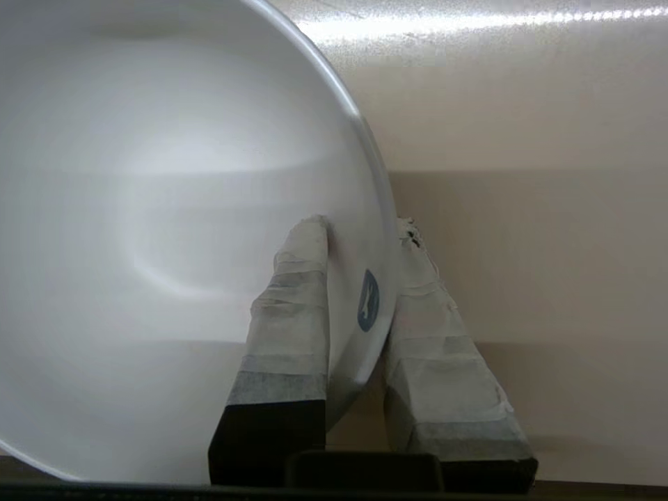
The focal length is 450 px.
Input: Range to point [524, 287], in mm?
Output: 146 mm.
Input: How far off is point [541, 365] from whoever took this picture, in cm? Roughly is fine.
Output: 15 cm.
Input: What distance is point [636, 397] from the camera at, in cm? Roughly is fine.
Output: 15 cm.
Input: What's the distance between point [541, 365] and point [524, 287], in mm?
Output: 29 mm.
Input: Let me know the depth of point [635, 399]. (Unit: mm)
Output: 155 mm.
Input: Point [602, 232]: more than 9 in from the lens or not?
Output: Nope.
